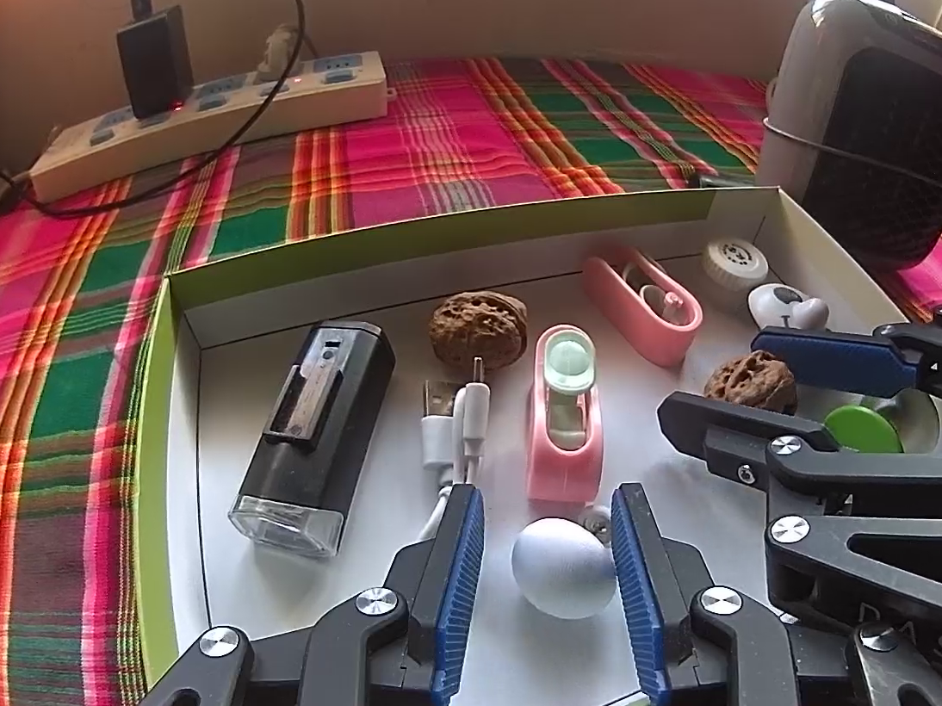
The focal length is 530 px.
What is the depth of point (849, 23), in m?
0.16
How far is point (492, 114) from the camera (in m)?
0.31
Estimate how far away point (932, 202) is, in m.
0.20
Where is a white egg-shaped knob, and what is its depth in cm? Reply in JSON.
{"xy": [562, 566], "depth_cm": 10.4}
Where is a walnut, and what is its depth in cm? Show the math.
Position in the image: (486, 325)
Edge pixels: (429, 336), (526, 328)
Size in pixels = sqrt((526 - 429)**2 + (336 - 328)**2) = 97 px
Actual size ~ 2.8 cm
Distance = focal length * actual size / size in pixels = 530 * 2.8 / 97 = 15.3 cm
